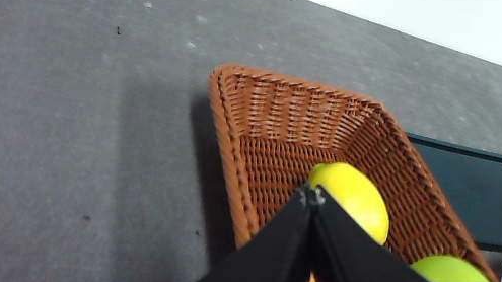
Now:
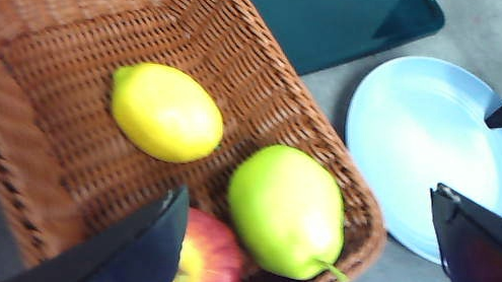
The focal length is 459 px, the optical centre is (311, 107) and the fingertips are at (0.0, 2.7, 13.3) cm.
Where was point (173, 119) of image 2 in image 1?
[355, 207]
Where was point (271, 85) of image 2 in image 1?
[430, 220]
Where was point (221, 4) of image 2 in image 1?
[393, 153]
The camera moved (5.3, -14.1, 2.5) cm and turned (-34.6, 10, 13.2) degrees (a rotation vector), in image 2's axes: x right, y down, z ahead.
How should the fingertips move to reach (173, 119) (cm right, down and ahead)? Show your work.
Same point in image 1: (355, 207)
Lens distortion: small
Corrected for the turn = (355, 207) rotated by (34.6, -10, -13.2) degrees = (262, -83)
Shift in y = -83 - 119 = -202 px
Pixels from centre = -83 - 107 = -190 px
Depth = (focal length × move down - pixels from centre × move ahead) / shift = (459 × (-14.1) - (-190) × 2.5) / (-202) = (-6471.9 - (-475)) / (-202) = -5996.9 / (-202) = 29.7 cm
Right of the camera = (x - centre x) × depth / focal length = (173 - 311) × 29.7 / 459 = -8.9 cm
Down from the camera = (y - centre y) × depth / focal length = (119 - 107) × 29.7 / 459 = 0.8 cm
From the fingertips = (right, down, depth) - fingertips = (-8.9, 0.8, 29.7) - (0.0, 2.7, 13.3) = (-8.9, -1.9, 16.4) cm
Between the fingers? no
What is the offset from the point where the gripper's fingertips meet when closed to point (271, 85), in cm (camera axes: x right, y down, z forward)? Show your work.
Same point in image 1: (430, 220)
Lens distortion: small
Corrected for the turn = (430, 220) rotated by (34.6, -10, -13.2) degrees = (339, -87)
Shift in y = -87 - 85 = -172 px
Pixels from centre = -87 - 107 = -194 px
Depth = (focal length × move down - pixels from centre × move ahead) / shift = (459 × (-14.1) - (-194) × 2.5) / (-172) = (-6471.9 - (-485)) / (-172) = -5986.9 / (-172) = 34.8 cm
Right of the camera = (x - centre x) × depth / focal length = (271 - 311) × 34.8 / 459 = -3.0 cm
Down from the camera = (y - centre y) × depth / focal length = (85 - 107) × 34.8 / 459 = -1.7 cm
From the fingertips = (right, down, depth) - fingertips = (-3.0, -1.7, 34.8) - (0.0, 2.7, 13.3) = (-3.0, -4.4, 21.5) cm
Between the fingers? no
